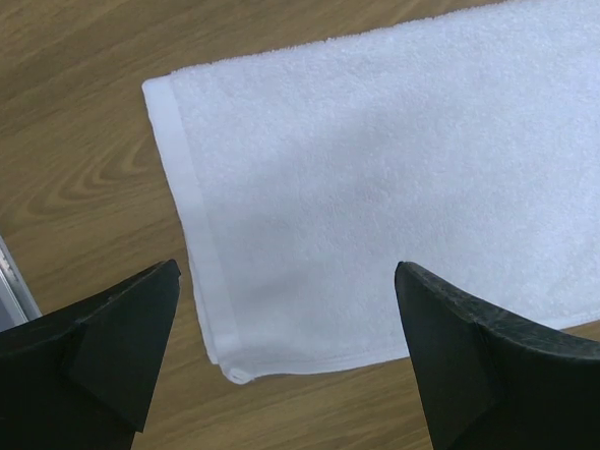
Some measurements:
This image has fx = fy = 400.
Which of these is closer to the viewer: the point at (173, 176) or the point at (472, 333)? point at (472, 333)
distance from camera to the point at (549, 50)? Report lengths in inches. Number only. 8.1
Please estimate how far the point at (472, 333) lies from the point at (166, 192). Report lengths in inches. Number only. 7.6
